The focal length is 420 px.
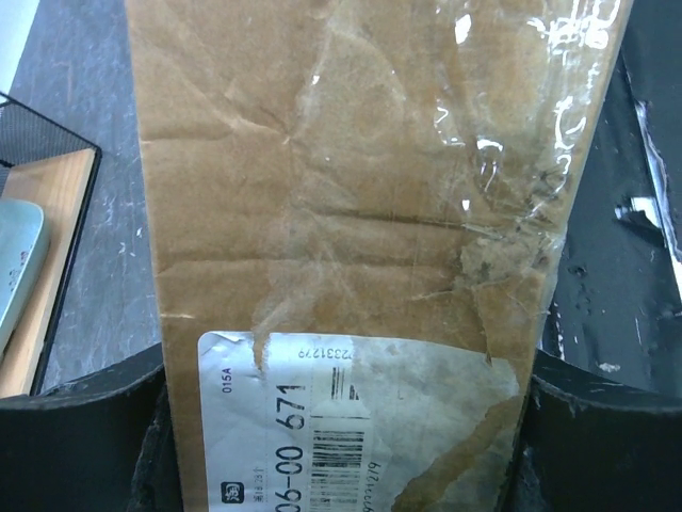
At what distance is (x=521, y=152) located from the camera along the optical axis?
0.063 meters

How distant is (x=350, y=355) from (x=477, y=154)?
4.0 cm

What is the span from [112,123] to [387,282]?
53.3 cm

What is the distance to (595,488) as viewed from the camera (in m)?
0.060

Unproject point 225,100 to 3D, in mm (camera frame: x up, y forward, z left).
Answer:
(23, 61, 18)

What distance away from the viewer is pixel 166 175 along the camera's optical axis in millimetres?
64

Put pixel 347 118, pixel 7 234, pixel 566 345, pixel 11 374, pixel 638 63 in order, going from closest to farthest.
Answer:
pixel 347 118 → pixel 566 345 → pixel 638 63 → pixel 11 374 → pixel 7 234

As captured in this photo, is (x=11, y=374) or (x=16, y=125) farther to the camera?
(x=16, y=125)

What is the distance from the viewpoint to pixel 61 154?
51.5 cm

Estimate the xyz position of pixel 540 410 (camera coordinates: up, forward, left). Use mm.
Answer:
(-27, 74, -35)

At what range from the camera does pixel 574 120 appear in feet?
0.205

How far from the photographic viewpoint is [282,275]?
70mm

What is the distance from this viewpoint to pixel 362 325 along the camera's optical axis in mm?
73

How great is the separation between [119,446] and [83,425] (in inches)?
0.44

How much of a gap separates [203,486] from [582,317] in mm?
219

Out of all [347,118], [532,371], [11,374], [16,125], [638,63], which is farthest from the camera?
[16,125]

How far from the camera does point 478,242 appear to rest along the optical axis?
6.8 cm

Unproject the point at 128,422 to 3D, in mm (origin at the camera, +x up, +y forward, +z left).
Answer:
(-29, 71, 38)

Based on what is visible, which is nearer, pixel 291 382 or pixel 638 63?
pixel 291 382

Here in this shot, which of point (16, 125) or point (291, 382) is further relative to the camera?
point (16, 125)

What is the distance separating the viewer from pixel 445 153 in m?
0.063

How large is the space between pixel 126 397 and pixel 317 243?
4.2 cm

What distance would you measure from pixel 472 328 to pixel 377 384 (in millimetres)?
20
